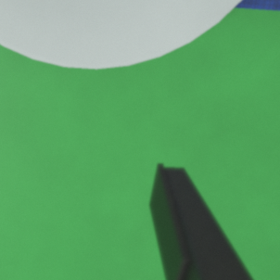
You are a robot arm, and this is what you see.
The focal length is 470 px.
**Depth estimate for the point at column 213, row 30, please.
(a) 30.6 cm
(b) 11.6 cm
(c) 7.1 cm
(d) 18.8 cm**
(a)

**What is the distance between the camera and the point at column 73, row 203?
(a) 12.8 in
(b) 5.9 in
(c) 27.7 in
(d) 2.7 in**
(a)

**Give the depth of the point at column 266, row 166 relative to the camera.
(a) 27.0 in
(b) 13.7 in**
(b)

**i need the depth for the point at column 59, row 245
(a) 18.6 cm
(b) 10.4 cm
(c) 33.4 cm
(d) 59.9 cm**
(c)

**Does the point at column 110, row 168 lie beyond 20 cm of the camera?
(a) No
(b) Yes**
(b)

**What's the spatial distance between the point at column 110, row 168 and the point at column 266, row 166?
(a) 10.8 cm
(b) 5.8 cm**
(a)

